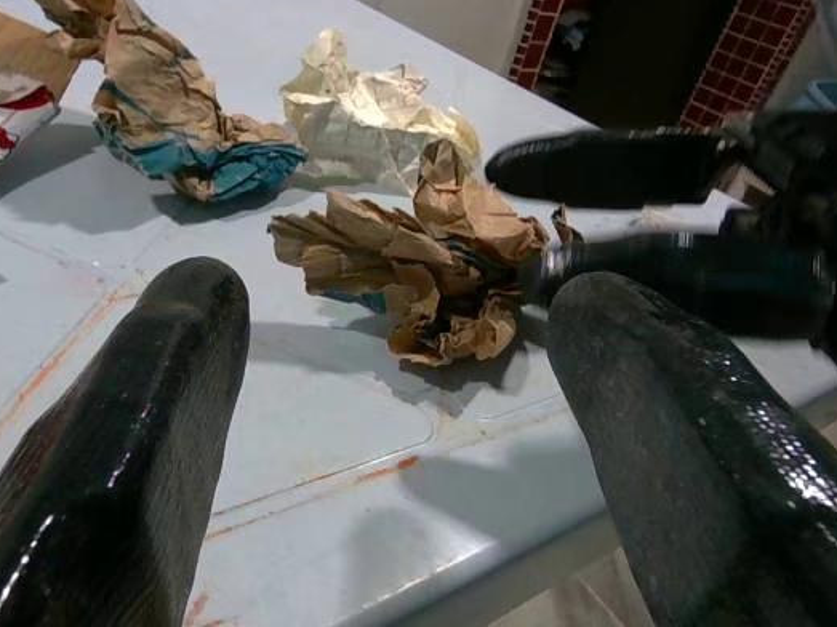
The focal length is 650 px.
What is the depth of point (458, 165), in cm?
22.2
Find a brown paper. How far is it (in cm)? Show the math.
Location: (440, 263)
Edges: (359, 200), (513, 338)
Size in the image = sqrt((513 - 359)^2 + (338 - 200)^2) = 207 px
Real size: about 6.4 cm
Depth = focal length * real size / size in the image = 650 * 6.4 / 207 = 20.1 cm
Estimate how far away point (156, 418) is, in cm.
6.2
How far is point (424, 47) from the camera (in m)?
0.648
